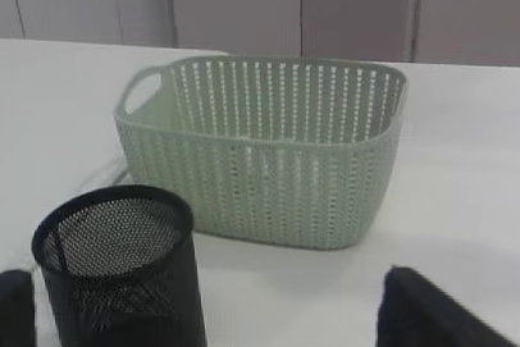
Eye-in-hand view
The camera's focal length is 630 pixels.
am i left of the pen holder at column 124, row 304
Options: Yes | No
No
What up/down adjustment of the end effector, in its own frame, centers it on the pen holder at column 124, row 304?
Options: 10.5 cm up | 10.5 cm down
10.5 cm down
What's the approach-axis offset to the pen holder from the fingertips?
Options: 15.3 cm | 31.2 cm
15.3 cm
